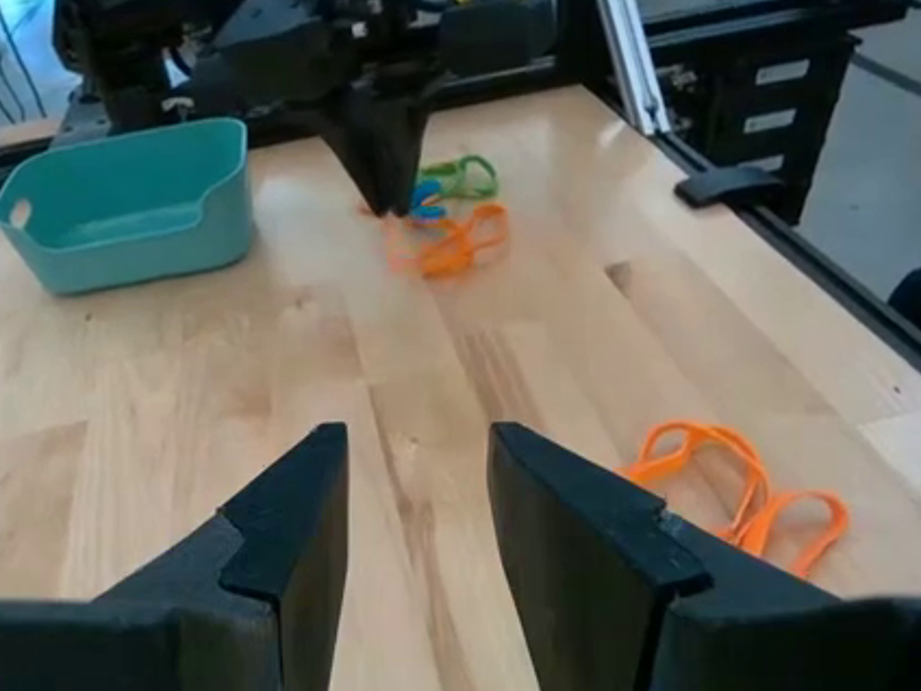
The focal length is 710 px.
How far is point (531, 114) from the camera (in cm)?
54.5
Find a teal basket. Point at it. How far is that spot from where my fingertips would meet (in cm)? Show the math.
Where the fingertips would meet: at (423, 466), depth ≈ 11.0 cm
Teal basket: at (122, 209), depth ≈ 49.0 cm
Forward = object depth - fingertip depth = 49.0 - 11.0 = 38.0 cm
Right of the fingertips ≈ -17.4 cm
Down from the fingertips ≈ -11.2 cm
Total distance = sqrt(forward^2 + right^2 + down^2) = sqrt(38.0^2 + (-17.4)^2 + (-11.2)^2) = 43.3 cm
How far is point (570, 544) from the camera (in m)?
0.078
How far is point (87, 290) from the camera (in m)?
0.435
